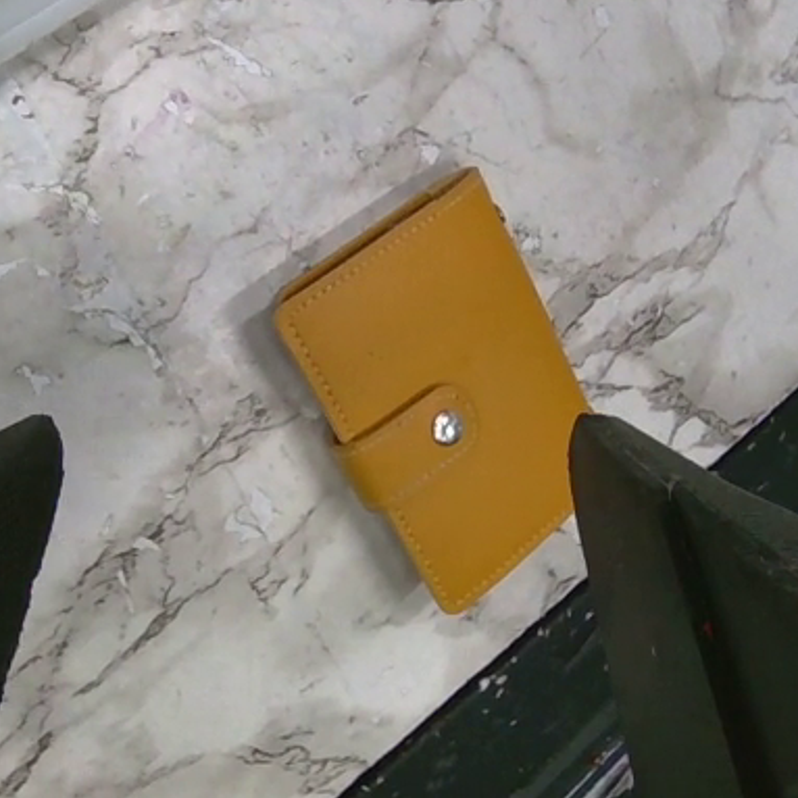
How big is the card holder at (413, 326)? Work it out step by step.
Physical size ≈ 10.7 cm
Opposite edges: (368, 231), (523, 556)
Size in the image = √((523 − 368)² + (556 − 231)²) = 360 px
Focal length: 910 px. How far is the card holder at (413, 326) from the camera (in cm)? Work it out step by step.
Distance from the camera = focal length × physical size / size in the image = 910 × 10.7 / 360 = 27.0 cm
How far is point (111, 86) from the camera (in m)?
0.22
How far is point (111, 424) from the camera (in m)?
0.22
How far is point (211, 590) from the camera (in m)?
0.24
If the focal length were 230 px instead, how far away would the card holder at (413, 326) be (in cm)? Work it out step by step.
Distance from the camera = focal length × physical size / size in the image = 230 × 10.7 / 360 = 6.8 cm
